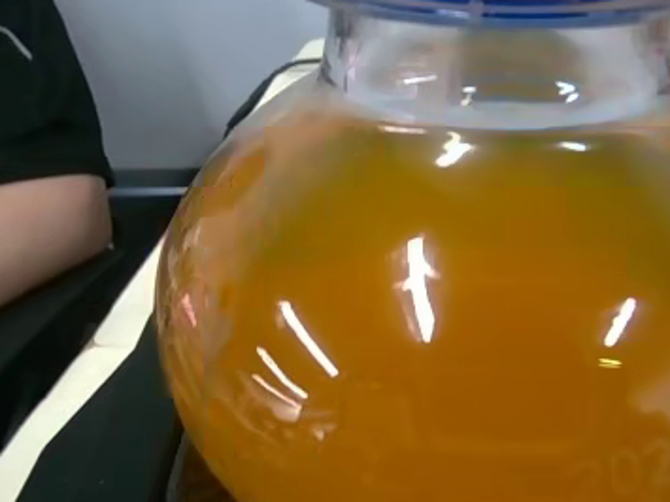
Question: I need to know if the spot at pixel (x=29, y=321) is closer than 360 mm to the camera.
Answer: no

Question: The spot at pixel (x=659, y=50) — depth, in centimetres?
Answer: Depth: 6.1 cm.

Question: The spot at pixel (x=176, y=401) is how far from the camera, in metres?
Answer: About 0.067 m from the camera.

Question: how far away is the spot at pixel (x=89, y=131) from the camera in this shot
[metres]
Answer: I'd say 0.590 m.

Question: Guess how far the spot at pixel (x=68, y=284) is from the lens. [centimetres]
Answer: It's about 54.7 cm away.

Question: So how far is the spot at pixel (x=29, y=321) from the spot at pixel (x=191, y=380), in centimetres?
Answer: Best guess: 48.7 cm.

